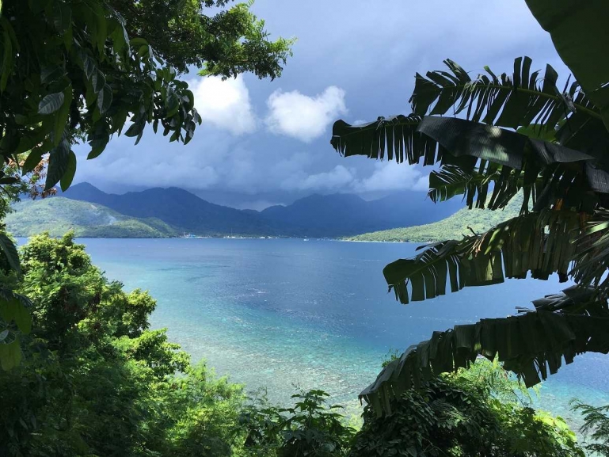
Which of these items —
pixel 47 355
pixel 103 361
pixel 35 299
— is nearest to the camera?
pixel 47 355

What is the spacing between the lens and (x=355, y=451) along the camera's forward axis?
3.58 meters

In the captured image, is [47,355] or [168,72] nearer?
[168,72]

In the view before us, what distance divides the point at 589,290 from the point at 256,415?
418 centimetres

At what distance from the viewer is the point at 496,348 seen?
103 inches

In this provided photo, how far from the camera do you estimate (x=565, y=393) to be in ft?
55.5

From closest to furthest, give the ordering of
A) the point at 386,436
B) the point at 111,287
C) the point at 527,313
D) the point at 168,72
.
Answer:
the point at 168,72 < the point at 527,313 < the point at 386,436 < the point at 111,287

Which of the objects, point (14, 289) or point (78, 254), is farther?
point (78, 254)

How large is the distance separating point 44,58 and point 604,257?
2.42m

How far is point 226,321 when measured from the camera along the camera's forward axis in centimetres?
2792

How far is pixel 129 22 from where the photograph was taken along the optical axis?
4.83 meters

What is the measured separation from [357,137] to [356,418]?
1029 centimetres

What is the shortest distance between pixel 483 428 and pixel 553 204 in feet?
8.45

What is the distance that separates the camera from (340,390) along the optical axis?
15.9 metres

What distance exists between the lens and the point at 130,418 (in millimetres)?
3684

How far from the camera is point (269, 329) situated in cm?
2634

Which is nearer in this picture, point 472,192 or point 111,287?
point 472,192

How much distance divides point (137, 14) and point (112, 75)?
14.9ft

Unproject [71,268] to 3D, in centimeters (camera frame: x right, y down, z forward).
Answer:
(-591, 103, 923)

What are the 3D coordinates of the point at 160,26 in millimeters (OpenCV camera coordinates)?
(-1880, -2635, 4744)

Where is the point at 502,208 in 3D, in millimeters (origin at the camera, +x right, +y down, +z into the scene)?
(1712, -171, 3146)

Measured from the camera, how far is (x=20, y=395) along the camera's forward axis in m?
2.20

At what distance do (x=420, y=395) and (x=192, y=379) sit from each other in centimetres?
819
